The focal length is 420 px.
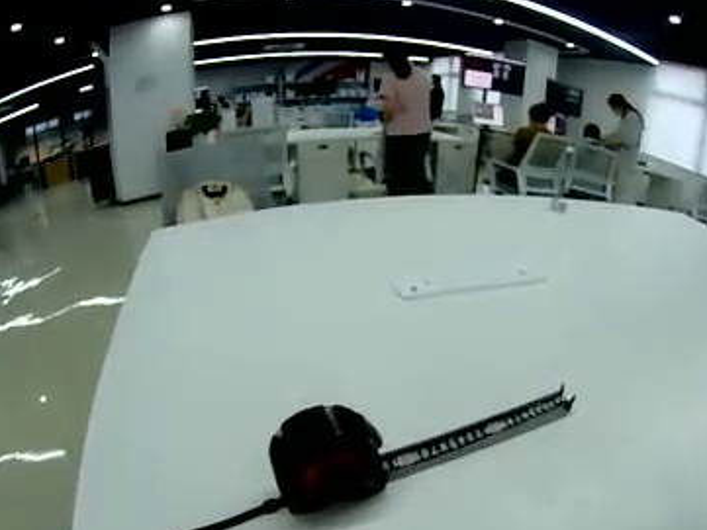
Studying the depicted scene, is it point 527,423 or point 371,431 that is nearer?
point 371,431

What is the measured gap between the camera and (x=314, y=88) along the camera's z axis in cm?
592.8

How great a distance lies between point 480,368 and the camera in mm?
473

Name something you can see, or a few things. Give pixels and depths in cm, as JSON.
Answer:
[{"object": "white table", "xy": [247, 290], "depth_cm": 67.0}, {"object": "power strip", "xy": [472, 284], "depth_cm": 69.2}, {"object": "black tape measure", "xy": [326, 454], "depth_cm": 27.3}]

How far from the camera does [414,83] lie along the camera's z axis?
9.683ft

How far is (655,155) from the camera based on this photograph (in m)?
5.230

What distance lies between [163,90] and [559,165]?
15.106 feet

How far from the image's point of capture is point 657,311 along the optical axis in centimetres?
63.0

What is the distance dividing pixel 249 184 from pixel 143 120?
4007 mm

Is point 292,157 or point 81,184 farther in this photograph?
point 81,184

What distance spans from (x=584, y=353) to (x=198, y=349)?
1.730 feet

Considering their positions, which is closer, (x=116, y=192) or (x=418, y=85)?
(x=418, y=85)

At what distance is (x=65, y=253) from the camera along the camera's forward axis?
3.410 m

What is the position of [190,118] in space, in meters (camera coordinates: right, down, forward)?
(-1.494, -1.408, 3.474)

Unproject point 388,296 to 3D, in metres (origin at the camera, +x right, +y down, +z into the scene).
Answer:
(0.055, 0.049, 0.648)

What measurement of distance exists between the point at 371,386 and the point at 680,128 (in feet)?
22.739

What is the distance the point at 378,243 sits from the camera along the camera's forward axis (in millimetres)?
861

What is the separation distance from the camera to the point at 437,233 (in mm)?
930
